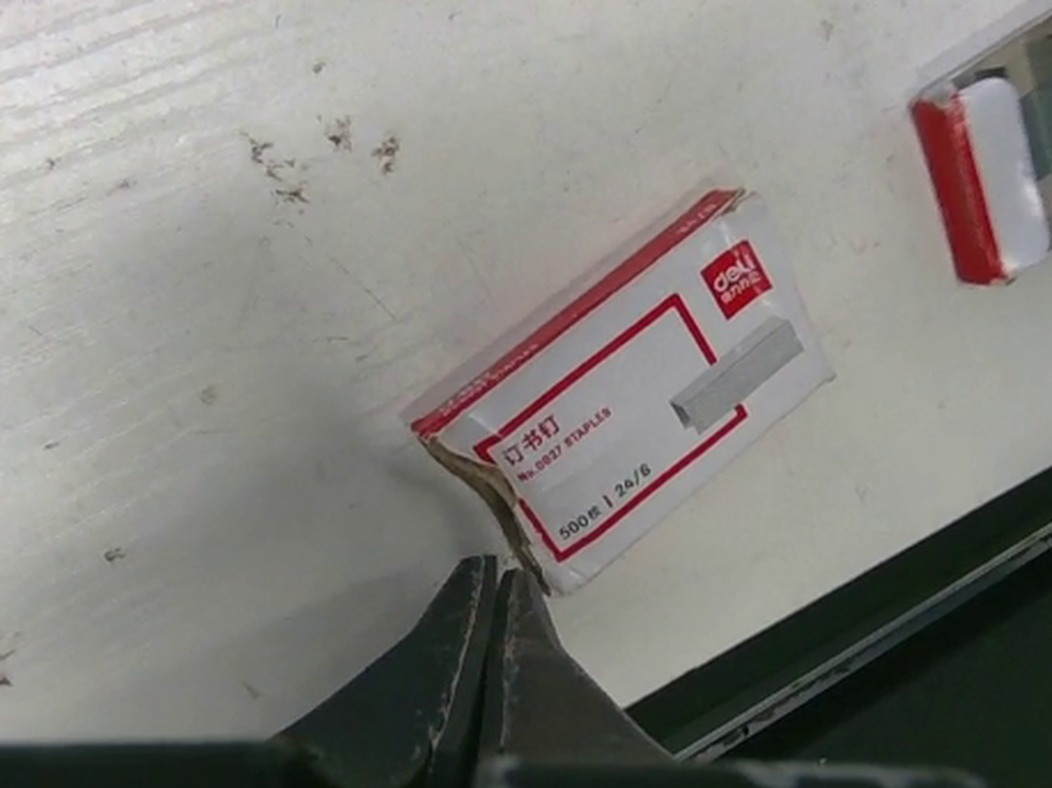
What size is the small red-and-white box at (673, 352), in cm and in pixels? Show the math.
Actual size: about 6.5 cm
Opposite edges: (488, 502), (787, 262)
Size in the image = sqrt((787 - 488)^2 + (502 - 262)^2) = 383 px
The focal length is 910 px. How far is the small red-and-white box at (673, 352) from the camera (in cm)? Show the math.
Depth = focal length * actual size / size in the image = 910 * 6.5 / 383 = 15.4 cm
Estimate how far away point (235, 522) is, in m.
0.14
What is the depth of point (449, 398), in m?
0.15
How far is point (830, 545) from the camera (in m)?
0.19
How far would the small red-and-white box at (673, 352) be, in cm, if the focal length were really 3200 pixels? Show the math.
Depth = focal length * actual size / size in the image = 3200 * 6.5 / 383 = 54.3 cm
